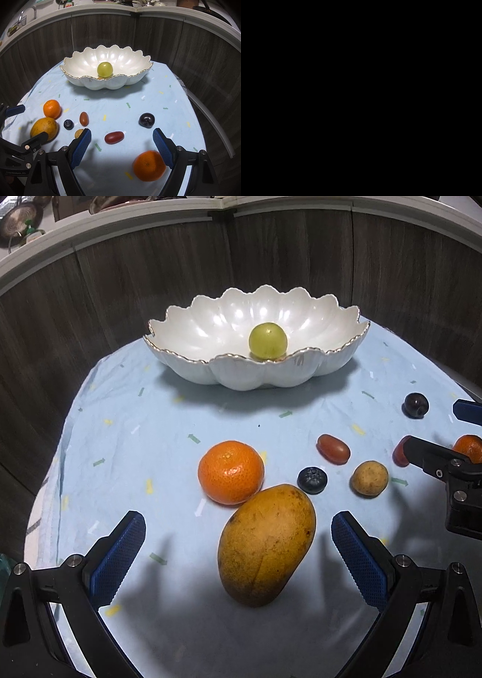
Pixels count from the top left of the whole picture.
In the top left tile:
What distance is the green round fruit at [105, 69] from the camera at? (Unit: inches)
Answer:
approximately 9.7 in
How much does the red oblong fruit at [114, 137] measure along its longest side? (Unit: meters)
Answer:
approximately 0.033 m
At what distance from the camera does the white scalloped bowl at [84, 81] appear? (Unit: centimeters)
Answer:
approximately 17.6 cm
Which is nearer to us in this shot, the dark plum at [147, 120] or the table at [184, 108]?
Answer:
the dark plum
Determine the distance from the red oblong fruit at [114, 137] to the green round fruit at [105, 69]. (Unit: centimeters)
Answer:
approximately 18.7 cm
